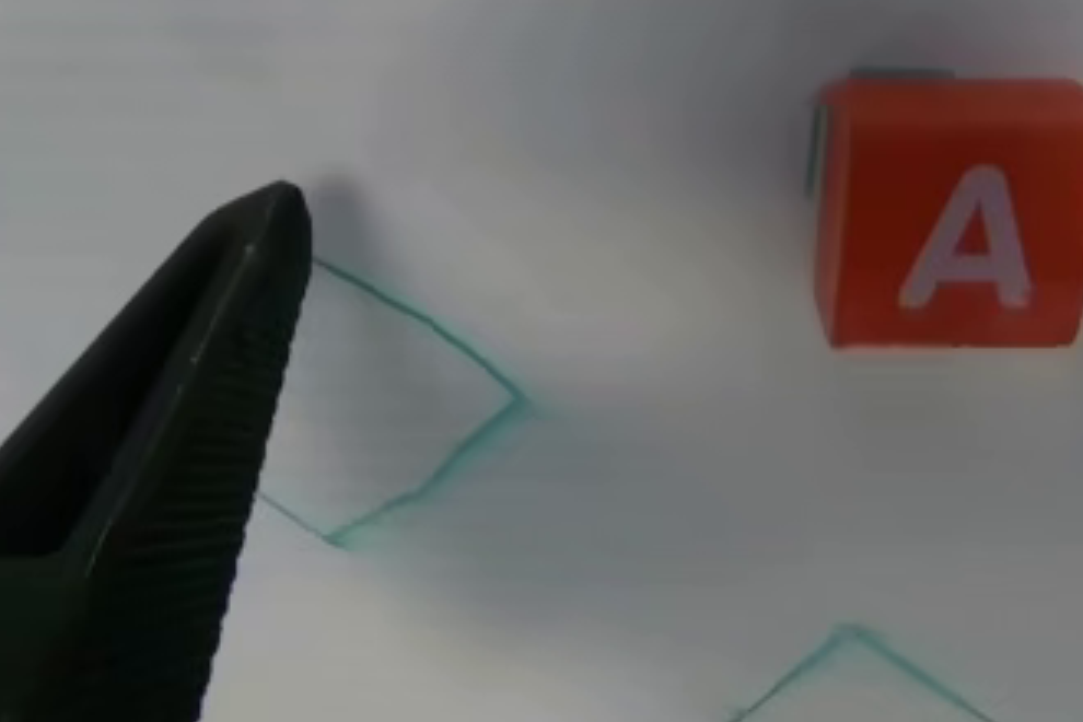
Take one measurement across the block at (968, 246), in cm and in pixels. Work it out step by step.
Actual span ≈ 3.1 cm
Edges: (968, 80), (968, 346)
Apparent span = 346 - 80 = 266 px
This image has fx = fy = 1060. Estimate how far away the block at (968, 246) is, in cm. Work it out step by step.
Distance = focal length * actual span / apparent span = 1060 * 3.1 / 266 = 12.4 cm
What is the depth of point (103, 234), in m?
0.138
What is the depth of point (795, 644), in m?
0.169
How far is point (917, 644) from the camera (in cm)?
16.9
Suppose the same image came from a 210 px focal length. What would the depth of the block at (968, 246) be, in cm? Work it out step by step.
Distance = focal length * actual span / apparent span = 210 * 3.1 / 266 = 2.4 cm
